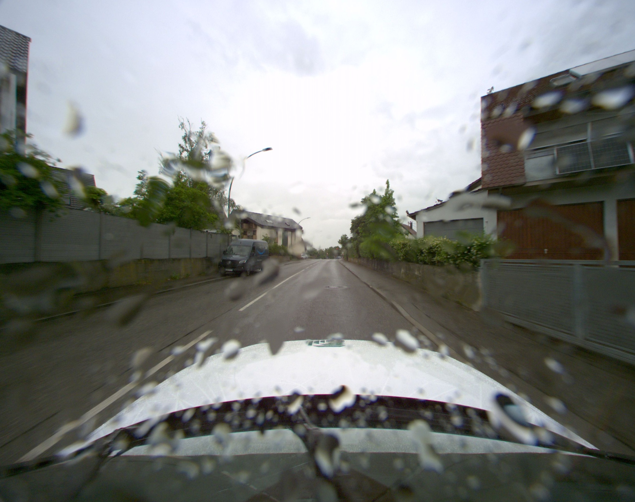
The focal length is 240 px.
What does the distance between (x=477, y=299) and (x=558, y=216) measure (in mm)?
8029

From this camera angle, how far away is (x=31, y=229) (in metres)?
6.94

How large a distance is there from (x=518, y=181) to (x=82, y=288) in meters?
16.5

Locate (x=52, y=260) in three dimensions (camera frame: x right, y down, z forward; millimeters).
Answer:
(-8468, 326, 7465)

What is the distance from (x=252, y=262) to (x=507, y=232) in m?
14.9

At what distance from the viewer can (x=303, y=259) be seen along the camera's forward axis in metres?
64.2

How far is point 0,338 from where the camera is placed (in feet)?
15.2

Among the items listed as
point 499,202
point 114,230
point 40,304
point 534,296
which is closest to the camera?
point 534,296

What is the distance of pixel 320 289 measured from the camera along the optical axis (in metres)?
9.54

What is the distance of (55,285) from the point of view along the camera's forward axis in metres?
7.43

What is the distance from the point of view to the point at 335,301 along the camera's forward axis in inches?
284

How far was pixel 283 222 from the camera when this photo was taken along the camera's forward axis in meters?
62.6

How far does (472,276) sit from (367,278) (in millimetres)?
6431

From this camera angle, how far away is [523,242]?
418 inches

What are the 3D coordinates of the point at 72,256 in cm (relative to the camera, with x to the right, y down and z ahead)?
(-842, 23, 803)

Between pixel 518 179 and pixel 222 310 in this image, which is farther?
pixel 518 179

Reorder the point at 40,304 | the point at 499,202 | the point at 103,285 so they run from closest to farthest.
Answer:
the point at 40,304, the point at 103,285, the point at 499,202

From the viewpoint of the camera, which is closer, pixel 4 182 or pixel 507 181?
pixel 4 182

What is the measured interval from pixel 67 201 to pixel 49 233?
3.83 feet

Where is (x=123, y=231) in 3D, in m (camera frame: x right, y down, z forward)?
(-8.37, -0.75, 10.03)

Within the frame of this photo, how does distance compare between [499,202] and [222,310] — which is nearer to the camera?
[222,310]

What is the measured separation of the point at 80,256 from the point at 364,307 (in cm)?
988

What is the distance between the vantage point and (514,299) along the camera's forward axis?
4.69 m
